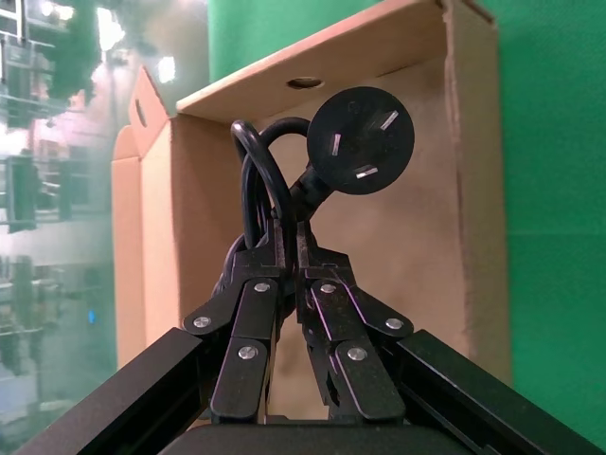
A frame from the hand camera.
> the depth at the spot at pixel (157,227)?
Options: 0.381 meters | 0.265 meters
0.381 meters
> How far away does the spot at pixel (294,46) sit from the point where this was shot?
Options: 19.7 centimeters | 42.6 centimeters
19.7 centimeters
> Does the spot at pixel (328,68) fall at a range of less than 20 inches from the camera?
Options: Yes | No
Yes
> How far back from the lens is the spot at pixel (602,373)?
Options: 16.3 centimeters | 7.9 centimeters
16.3 centimeters
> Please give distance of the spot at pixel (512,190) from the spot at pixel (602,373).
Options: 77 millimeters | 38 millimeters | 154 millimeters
77 millimeters
